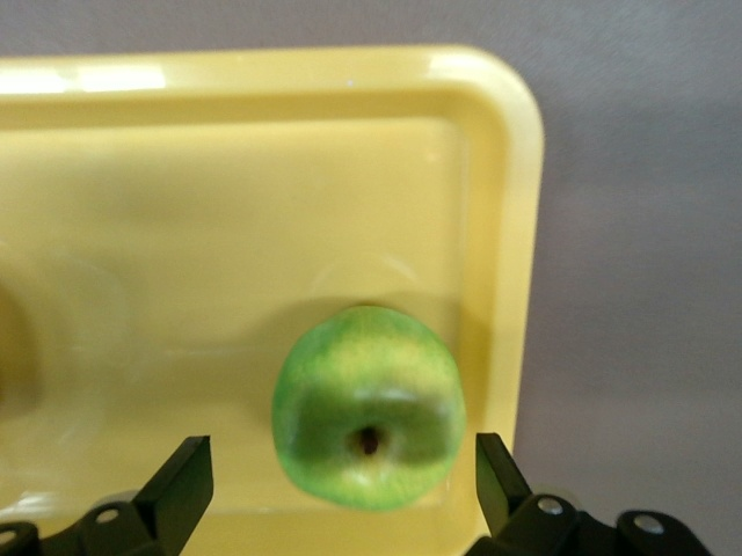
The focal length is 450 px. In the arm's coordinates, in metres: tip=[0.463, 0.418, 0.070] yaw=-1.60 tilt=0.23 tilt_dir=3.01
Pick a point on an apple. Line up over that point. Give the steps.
Apple: at (369, 414)
Where the gripper would land: (344, 443)
Offset right in the image ≈ 0.010 m
Offset up in the image ≈ 0.014 m
Image right, in the arm's axes = (cos(yaw), sin(yaw)) = (cos(-1.60), sin(-1.60)) = (-0.029, -1.000)
Image up, in the arm's axes = (-sin(yaw), cos(yaw)) = (1.000, -0.029)
Move = offset right × image right + offset up × image up = 0.010 × (-0.029, -1.000) + 0.014 × (1.000, -0.029) = (0.014, -0.010) m
New position = tip + move = (0.463, 0.418) + (0.014, -0.010) = (0.477, 0.408) m
Distance to move = √(0.014² + (-0.010)²) = 0.017 m
Lined up to begin with (within 0.02 m)? 0.017 < 0.02, so yes
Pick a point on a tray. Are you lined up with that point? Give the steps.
Tray: at (202, 203)
Where the gripper would land: (344, 443)
Offset right in the image ≈ -0.065 m
Offset up in the image ≈ 0.077 m
Image right, in the arm's axes = (cos(yaw), sin(yaw)) = (cos(-1.60), sin(-1.60)) = (-0.029, -1.000)
Image up, in the arm's axes = (-sin(yaw), cos(yaw)) = (1.000, -0.029)
Move = offset right × image right + offset up × image up = -0.065 × (-0.029, -1.000) + 0.077 × (1.000, -0.029) = (0.079, 0.063) m
New position = tip + move = (0.463, 0.418) + (0.079, 0.063) = (0.542, 0.481) m
Distance to move = √(0.079² + 0.063²) = 0.101 m
Lined up (within 0.02 m)? 0.101 ≥ 0.02, so no
